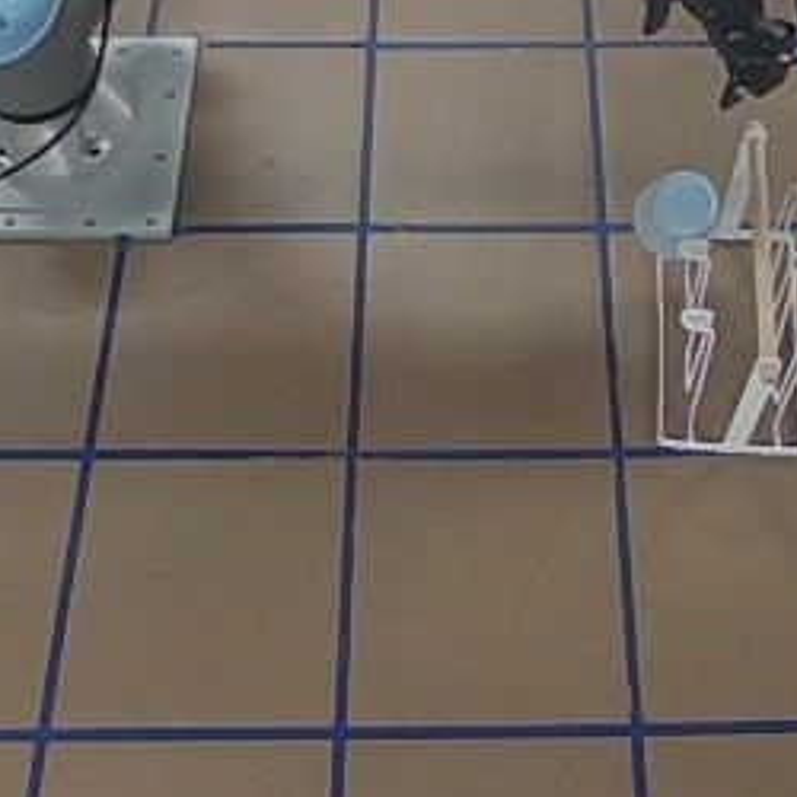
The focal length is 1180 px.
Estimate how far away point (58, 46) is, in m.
1.07
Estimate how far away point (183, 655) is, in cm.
97.7
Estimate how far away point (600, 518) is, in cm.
103.0
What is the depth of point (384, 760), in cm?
93.4
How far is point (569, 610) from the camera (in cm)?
99.4
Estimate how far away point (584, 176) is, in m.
1.21
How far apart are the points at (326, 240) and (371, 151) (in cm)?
11.4
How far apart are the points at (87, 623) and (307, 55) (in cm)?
63.3
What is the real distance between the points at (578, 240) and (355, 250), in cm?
22.2
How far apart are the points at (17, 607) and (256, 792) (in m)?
0.26
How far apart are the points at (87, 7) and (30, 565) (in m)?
0.50
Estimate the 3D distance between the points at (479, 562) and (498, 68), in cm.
54.7
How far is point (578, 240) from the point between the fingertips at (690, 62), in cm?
26.9
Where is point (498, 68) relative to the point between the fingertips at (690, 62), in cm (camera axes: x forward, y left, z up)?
33.0, 14.9, 5.5
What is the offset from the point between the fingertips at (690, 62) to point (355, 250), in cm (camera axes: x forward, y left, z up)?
21.6, 29.3, -14.6
